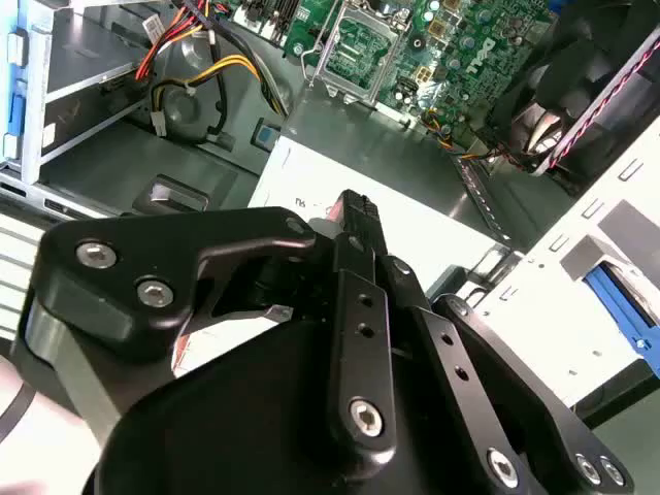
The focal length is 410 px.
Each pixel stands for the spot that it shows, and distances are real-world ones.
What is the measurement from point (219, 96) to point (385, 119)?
137 mm

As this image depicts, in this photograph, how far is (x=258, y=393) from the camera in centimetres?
6.9

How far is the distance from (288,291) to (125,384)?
5.5 cm

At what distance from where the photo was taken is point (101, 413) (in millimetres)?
65

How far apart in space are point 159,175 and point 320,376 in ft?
0.575

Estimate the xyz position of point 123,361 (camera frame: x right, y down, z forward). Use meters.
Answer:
(-0.035, 0.020, 0.069)

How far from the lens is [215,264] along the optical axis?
0.092m

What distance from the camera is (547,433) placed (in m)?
0.085

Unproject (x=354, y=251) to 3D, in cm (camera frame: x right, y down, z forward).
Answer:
(0.7, 0.2, 11.9)

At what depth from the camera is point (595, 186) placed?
0.186 metres

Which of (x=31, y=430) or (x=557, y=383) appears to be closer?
(x=31, y=430)

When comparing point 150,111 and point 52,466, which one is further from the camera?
point 52,466

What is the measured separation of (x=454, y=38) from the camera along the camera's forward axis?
0.292 metres

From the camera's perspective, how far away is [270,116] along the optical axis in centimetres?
33.9

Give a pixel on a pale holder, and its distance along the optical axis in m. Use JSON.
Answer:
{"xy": [562, 310], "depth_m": 0.454}

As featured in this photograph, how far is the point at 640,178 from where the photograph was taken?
182 mm

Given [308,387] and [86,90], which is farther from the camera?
[86,90]

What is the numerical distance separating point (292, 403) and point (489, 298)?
18.3 cm
